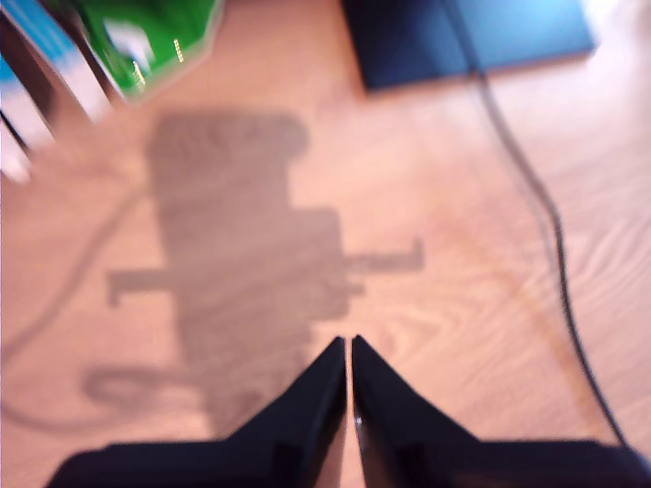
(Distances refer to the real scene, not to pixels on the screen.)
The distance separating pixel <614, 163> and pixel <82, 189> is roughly 374mm.
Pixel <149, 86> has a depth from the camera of 315mm.
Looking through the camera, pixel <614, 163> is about 345mm away.
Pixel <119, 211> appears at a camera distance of 297mm.
